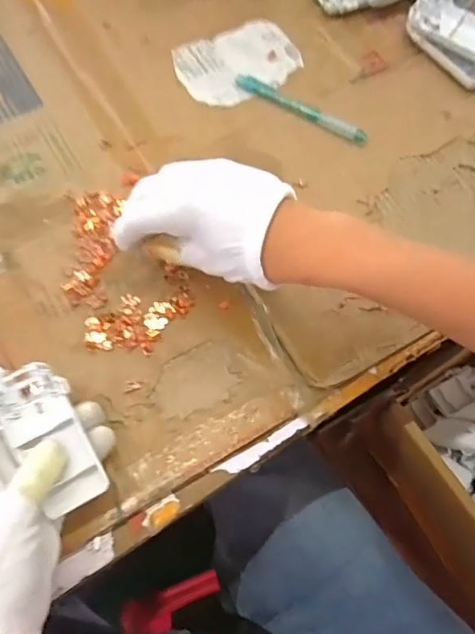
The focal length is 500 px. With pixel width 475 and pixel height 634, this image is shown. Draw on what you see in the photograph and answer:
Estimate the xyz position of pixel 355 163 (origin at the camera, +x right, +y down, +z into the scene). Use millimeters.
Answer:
(103, -134, 449)

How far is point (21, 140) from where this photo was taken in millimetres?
433

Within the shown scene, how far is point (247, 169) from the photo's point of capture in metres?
0.347

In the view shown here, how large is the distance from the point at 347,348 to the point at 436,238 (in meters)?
0.132

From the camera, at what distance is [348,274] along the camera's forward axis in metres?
0.306

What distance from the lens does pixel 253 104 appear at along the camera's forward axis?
459mm

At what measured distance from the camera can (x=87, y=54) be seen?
1.555 ft

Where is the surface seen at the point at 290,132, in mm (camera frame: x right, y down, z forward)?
(46, -162, 450)

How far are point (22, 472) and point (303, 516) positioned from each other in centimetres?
28.6

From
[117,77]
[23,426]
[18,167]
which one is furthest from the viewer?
[117,77]

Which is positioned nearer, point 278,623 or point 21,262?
point 21,262

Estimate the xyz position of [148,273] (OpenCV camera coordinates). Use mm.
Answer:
(-70, -34, 393)

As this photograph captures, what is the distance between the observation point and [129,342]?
1.227ft

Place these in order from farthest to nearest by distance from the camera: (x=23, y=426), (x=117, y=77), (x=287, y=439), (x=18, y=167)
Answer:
1. (x=117, y=77)
2. (x=18, y=167)
3. (x=287, y=439)
4. (x=23, y=426)

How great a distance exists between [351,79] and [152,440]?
379mm

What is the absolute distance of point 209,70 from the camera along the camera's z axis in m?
0.479

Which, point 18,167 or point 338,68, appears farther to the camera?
point 338,68

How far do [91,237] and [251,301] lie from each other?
0.449 feet

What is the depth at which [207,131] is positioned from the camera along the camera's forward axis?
448mm

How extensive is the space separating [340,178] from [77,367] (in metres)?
0.270

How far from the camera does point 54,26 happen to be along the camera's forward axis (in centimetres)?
48.3

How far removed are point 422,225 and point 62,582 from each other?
1.269ft

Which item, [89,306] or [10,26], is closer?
[89,306]
